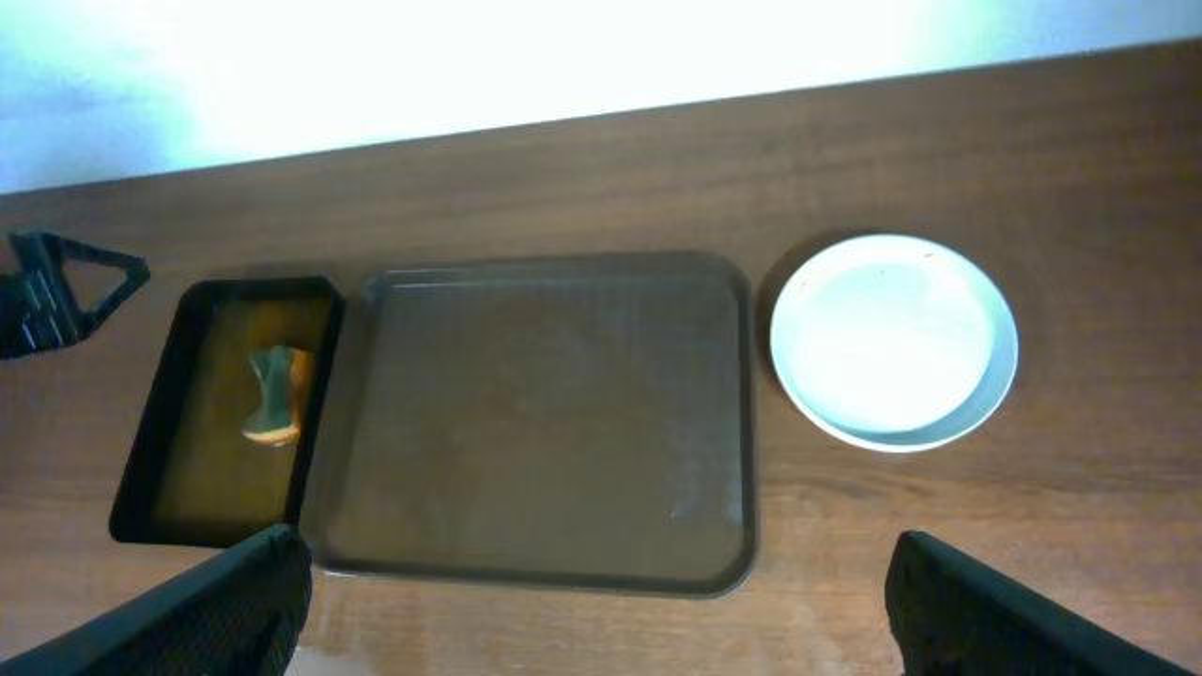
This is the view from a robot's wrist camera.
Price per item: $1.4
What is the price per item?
The price per item is $1.4.
I'd like to know the width of the large tray @ (x=545, y=423). Give it in centimeters. Roughly is fine.
Something like 38cm.
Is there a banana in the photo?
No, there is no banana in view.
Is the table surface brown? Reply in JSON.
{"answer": "yes"}
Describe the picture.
A brown wooden table holds a small black-rimmed tray with a green and orange object in it, a large empty dark tray and a round white bowl, with dark gripper parts at the edges.
